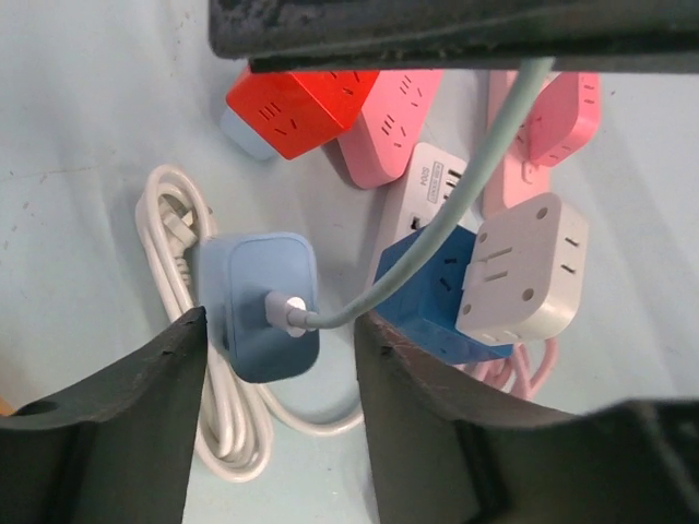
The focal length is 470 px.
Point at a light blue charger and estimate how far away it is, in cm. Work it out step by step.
Position in the image: (251, 264)
Opposite edges: (255, 235), (261, 382)
Apparent size = √((261 - 255)² + (382 - 235)²) = 147 px
Physical size ≈ 4.2 cm
Depth = focal length · physical size / apparent size = 470 · 4.2 / 147 = 13.4 cm
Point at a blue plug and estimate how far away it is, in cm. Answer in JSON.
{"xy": [418, 310], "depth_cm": 22.8}
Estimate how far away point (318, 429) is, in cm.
28.3
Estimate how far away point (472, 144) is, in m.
0.40
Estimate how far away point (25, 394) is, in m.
0.25
